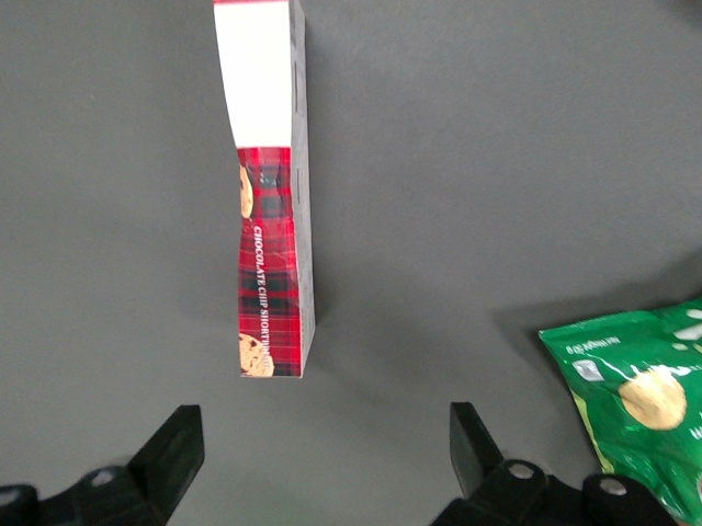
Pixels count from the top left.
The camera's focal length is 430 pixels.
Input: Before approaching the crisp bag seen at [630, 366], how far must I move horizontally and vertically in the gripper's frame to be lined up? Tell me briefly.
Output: You'd move 202 mm right and 35 mm down.
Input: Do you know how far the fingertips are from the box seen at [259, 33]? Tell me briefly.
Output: That's about 196 mm.
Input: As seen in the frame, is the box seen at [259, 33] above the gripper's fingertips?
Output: Yes.
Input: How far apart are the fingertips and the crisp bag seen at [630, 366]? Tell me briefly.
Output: Approximately 238 mm.
